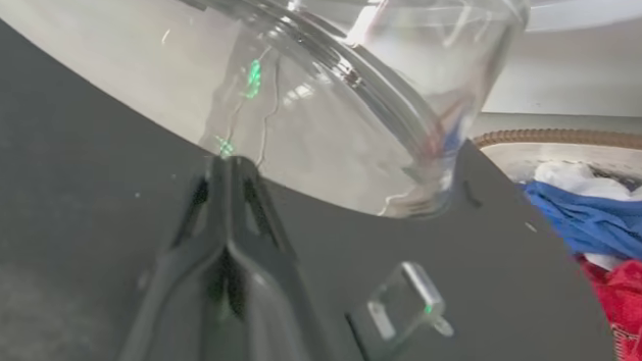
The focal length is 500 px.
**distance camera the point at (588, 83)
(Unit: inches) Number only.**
18.6

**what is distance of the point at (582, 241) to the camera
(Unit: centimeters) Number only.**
49.7

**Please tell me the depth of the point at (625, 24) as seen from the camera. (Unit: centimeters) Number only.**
36.5

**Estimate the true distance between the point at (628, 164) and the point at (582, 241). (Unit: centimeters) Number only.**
7.7

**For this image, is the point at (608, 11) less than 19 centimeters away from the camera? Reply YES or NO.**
NO

